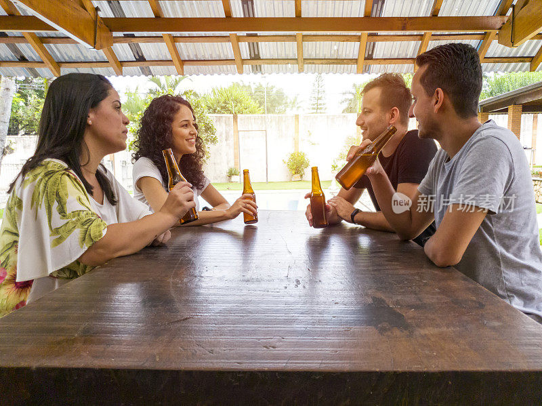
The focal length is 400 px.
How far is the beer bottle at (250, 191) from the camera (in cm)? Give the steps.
Edges: (245, 169), (250, 224)
Actual size: about 30.3 cm
Apparent size = sqrt((250 - 245)^2 + (224 - 169)^2) = 55 px
Distance = focal length * actual size / apparent size = 400 * 30.3 / 55 = 220.4 cm
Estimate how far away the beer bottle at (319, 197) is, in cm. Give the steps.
Edges: (315, 166), (319, 228)
Actual size: about 29.9 cm
Apparent size = sqrt((319 - 315)^2 + (228 - 166)^2) = 62 px
Distance = focal length * actual size / apparent size = 400 * 29.9 / 62 = 192.9 cm
